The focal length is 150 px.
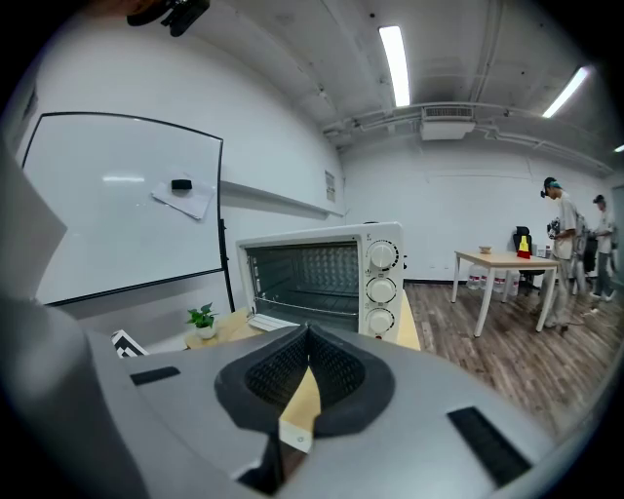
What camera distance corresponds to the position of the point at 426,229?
7.775 feet

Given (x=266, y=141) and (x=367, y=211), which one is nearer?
(x=266, y=141)

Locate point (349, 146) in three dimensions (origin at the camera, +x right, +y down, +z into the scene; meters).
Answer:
(0.866, -2.407, 2.884)

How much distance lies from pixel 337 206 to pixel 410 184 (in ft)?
4.992

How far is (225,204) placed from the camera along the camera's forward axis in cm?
112.1

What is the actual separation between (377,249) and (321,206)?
2.131 metres

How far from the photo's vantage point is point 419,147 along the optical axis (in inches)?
84.60

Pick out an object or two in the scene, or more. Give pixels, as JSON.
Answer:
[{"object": "wire rack", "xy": [301, 296]}]

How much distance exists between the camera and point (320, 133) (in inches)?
88.71

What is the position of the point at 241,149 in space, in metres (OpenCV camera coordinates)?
(-0.606, -0.886, 1.051)

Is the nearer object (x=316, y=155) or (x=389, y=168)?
(x=316, y=155)

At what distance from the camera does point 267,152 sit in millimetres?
1306

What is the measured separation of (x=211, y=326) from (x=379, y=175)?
3389 mm

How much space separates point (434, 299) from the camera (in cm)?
179.4

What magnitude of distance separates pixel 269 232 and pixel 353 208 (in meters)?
2.189

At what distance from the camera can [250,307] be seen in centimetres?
42.3

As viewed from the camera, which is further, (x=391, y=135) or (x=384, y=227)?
(x=391, y=135)

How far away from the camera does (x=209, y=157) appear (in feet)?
2.329
